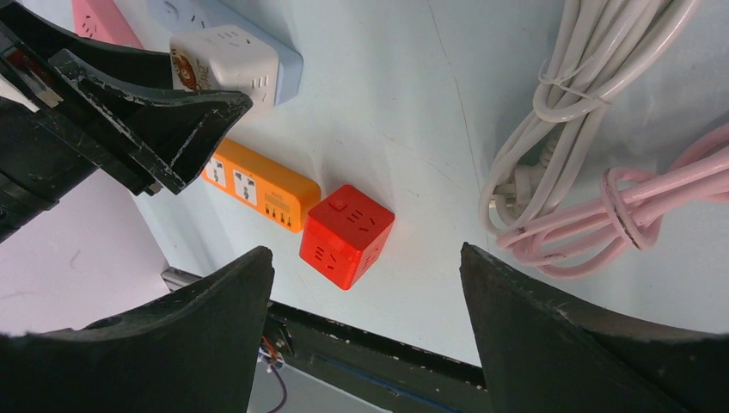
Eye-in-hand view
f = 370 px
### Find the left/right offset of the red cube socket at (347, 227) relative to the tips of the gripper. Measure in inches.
Left: 0.6 in.

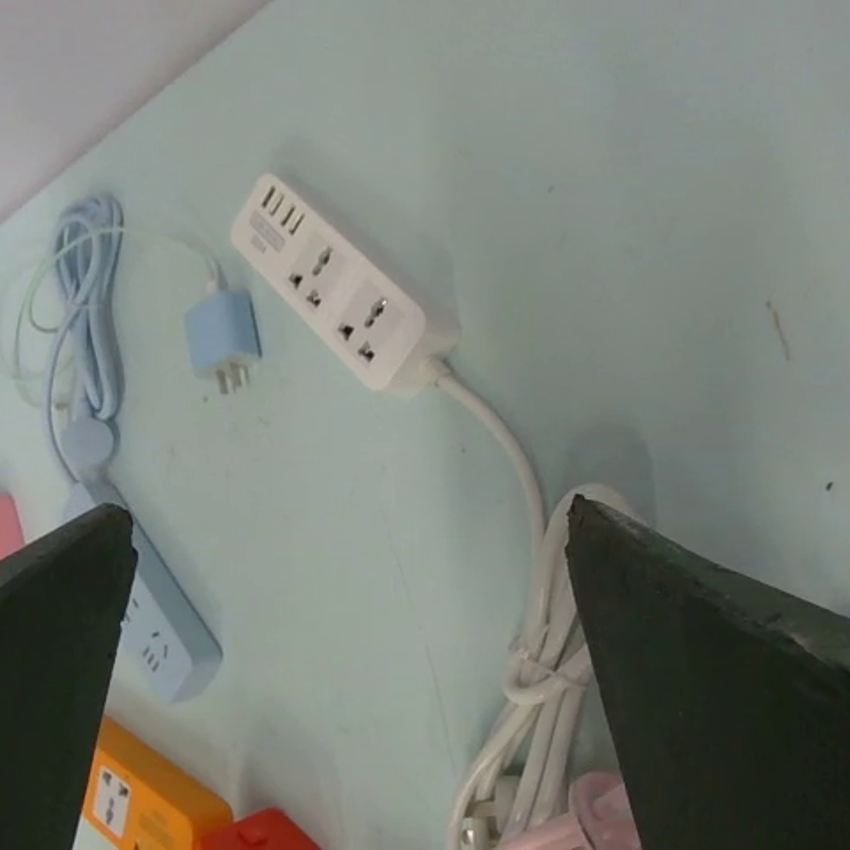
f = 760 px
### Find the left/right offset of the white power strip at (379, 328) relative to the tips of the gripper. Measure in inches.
Right: 0.6 in.

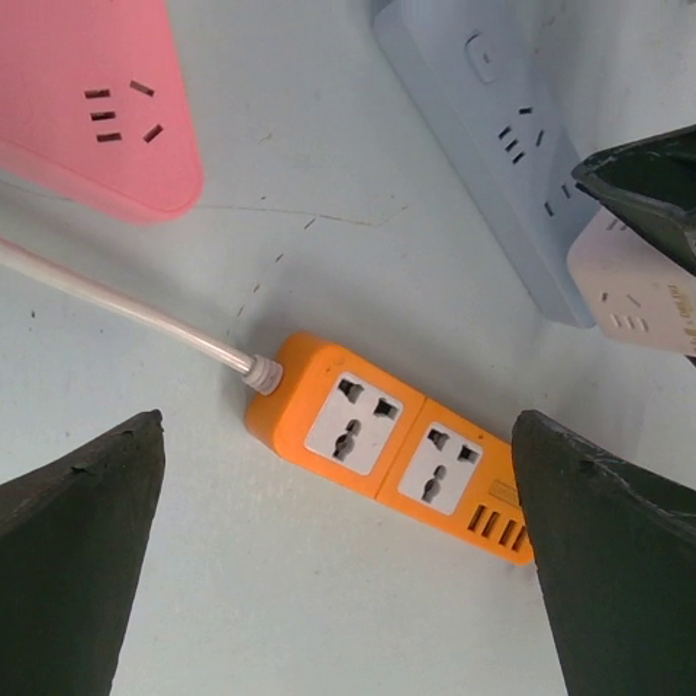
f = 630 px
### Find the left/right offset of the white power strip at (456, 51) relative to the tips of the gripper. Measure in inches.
Right: 1.8 in.

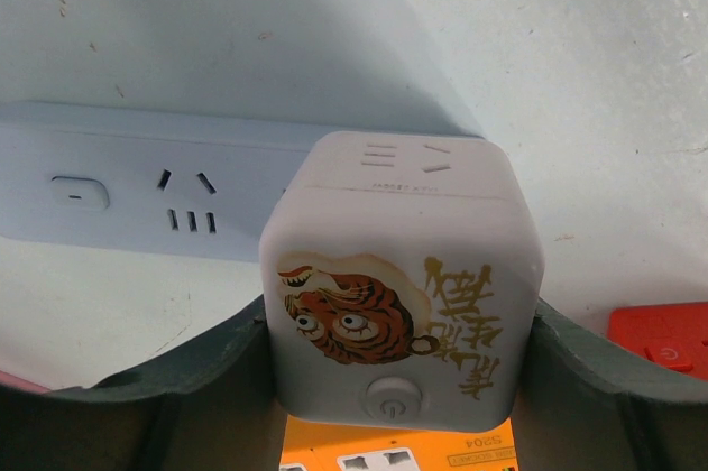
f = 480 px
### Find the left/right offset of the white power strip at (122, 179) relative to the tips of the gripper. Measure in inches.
Left: 3.5 in.

